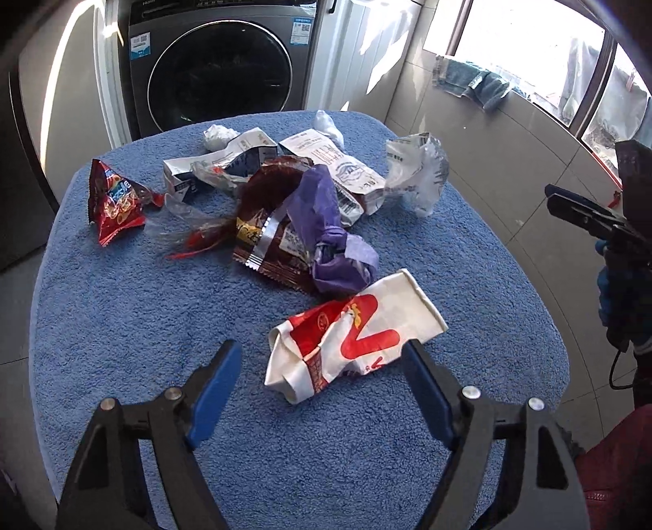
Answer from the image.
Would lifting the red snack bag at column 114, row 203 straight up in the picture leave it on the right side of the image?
no
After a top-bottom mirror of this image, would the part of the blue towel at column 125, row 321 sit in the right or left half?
left
